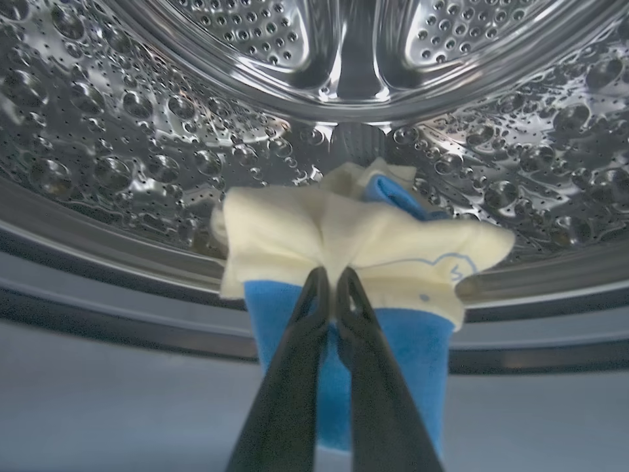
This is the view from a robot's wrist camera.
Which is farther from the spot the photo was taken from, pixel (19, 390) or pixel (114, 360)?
Pixel (114, 360)

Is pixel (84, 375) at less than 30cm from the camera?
Yes

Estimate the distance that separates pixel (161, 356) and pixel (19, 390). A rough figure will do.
5cm

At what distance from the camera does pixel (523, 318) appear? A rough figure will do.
14cm

